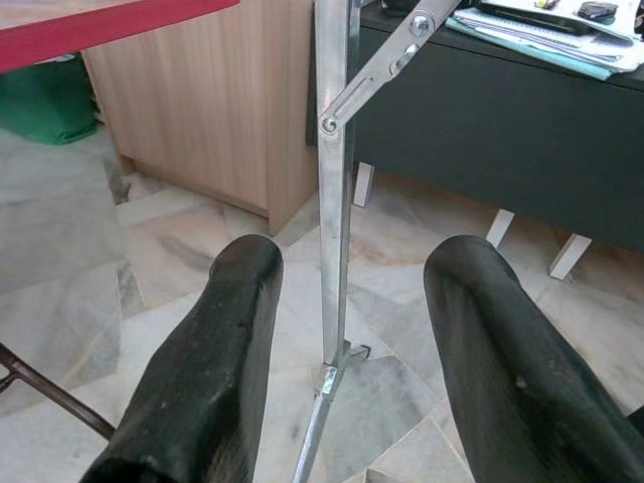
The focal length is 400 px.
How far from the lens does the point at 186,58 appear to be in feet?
2.850

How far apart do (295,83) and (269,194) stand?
27.2 centimetres

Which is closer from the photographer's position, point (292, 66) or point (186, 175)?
point (292, 66)

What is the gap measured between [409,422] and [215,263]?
2.546ft

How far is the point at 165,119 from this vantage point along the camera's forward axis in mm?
1013

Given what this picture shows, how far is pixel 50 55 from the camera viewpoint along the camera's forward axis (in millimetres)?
232

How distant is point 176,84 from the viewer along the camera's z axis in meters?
0.925

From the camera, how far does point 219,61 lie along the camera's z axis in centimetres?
83.9

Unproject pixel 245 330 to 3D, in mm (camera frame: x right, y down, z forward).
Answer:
(-13, 15, 68)

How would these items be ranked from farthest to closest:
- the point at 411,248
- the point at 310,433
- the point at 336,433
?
the point at 411,248, the point at 336,433, the point at 310,433

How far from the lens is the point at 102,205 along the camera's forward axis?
3.664ft

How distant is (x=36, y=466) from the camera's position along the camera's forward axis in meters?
0.666

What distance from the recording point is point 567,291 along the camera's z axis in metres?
1.035

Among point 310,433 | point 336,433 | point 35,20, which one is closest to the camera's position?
point 35,20

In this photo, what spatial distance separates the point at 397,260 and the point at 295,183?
33.8cm

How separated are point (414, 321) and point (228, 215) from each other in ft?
1.865

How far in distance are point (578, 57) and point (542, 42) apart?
2.59 inches

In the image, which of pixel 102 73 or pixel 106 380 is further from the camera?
pixel 102 73

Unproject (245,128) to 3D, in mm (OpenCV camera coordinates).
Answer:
(-172, -258, 918)

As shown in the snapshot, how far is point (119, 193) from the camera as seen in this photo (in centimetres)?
115.7

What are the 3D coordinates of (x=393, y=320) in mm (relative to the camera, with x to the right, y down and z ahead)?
(166, 178, 934)

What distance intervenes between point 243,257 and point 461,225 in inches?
45.89

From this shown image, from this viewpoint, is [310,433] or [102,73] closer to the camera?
[310,433]
